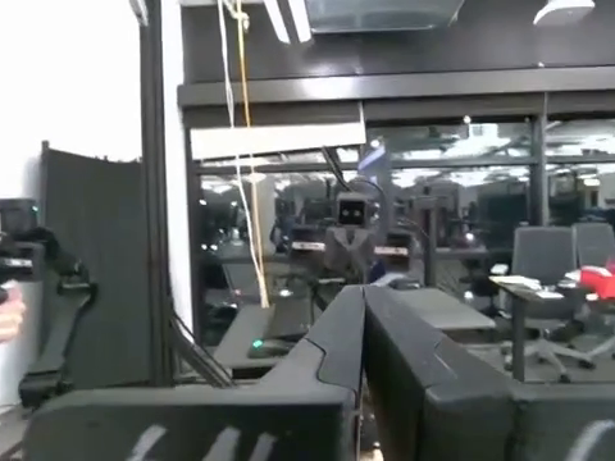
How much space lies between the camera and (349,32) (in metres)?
3.603

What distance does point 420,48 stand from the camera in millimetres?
3614

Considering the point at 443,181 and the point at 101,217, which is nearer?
the point at 101,217

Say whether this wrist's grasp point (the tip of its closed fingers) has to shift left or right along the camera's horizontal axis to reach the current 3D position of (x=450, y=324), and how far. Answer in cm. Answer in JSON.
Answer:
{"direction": "right", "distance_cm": 38.2}

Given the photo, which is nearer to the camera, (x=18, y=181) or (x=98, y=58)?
(x=18, y=181)

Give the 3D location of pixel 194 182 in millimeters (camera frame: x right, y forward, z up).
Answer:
(-1072, 4011, 457)

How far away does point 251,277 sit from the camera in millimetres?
4067

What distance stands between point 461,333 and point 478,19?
11.282ft

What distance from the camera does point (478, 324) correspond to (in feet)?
3.698

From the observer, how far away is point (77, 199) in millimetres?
3202

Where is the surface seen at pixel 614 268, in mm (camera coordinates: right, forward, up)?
(1761, 2285, -217)

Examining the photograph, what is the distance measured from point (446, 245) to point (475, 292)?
54.2cm

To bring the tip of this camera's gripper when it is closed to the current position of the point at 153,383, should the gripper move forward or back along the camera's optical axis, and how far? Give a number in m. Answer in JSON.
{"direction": "forward", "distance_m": 0.704}

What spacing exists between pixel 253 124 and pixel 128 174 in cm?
114.8

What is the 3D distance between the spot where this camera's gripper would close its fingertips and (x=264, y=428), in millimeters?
75

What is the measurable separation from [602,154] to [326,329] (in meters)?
4.682

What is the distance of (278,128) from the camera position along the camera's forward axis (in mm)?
3781

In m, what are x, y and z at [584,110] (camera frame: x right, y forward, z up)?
(2.532, 3.650, 1.094)

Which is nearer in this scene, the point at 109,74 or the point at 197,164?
the point at 109,74

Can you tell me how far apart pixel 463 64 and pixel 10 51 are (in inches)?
138.93

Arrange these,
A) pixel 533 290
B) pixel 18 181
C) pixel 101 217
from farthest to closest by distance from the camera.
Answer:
pixel 101 217, pixel 18 181, pixel 533 290

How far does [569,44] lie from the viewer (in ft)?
11.639

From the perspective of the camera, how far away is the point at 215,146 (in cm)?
386.9

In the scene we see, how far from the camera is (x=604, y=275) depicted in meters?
2.213

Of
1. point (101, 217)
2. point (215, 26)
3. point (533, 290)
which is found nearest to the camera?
point (533, 290)

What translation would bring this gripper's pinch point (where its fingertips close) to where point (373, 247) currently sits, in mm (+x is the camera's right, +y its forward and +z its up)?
(83, 510, -7)

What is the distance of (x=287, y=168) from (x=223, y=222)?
0.824 metres
